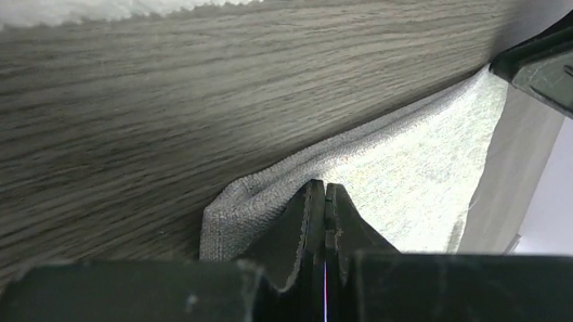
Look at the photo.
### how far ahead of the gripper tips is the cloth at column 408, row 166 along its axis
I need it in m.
0.044

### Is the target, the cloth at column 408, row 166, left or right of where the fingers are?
right

